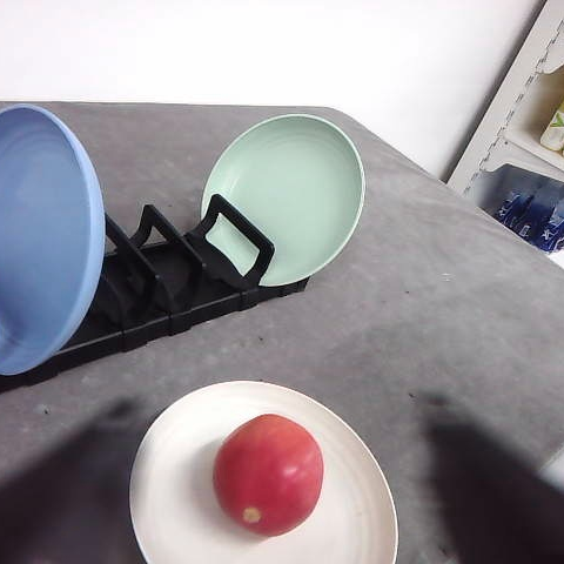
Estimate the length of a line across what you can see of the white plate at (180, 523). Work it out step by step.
Real span: about 19.9 cm
Edge pixels: (132, 472), (381, 472)
Apparent span = 381 - 132 = 249 px
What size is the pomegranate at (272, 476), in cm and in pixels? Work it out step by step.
Real span: about 7.5 cm
Edge pixels: (220, 450), (318, 499)
Apparent span = sqrt((318 - 220)^2 + (499 - 450)^2) = 110 px
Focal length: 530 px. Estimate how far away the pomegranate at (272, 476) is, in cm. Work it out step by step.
Distance from the camera = focal length * real span / apparent span = 530 * 7.5 / 110 = 36.1 cm
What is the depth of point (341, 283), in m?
0.681
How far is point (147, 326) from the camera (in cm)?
48.9
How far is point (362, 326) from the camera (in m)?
0.628
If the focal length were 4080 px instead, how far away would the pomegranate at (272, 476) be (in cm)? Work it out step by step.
Distance from the camera = focal length * real span / apparent span = 4080 * 7.5 / 110 = 278.2 cm
